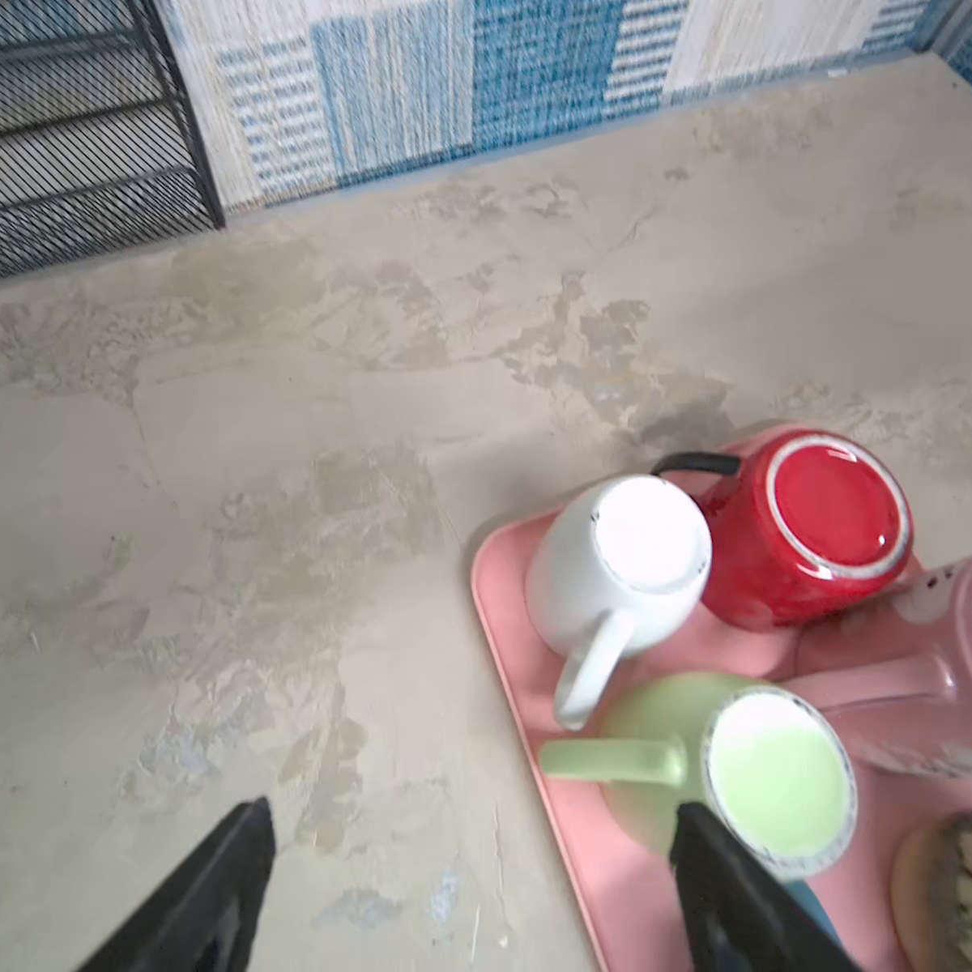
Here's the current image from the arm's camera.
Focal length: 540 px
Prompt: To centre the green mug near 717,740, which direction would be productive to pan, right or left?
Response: right

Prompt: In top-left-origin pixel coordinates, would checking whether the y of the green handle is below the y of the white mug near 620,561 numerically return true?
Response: no

